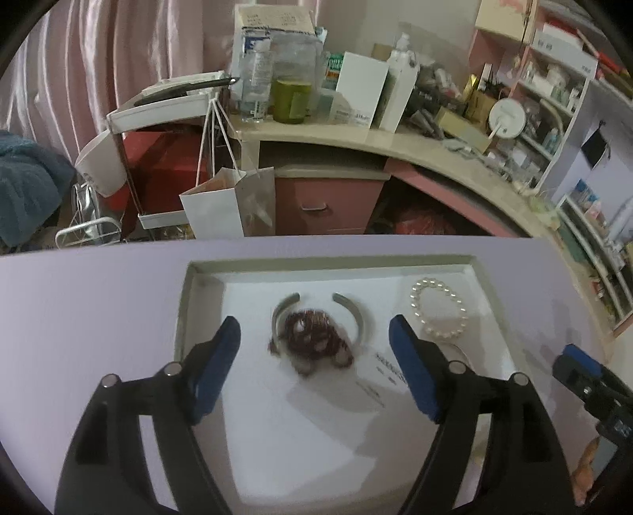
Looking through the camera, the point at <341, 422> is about 5.6 in away.
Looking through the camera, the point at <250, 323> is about 7.0 in away.
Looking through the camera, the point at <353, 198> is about 25.0 in away.
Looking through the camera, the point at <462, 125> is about 24.7 in away.
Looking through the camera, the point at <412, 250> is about 10.4 in away.
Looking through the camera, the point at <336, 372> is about 6.5 in away.
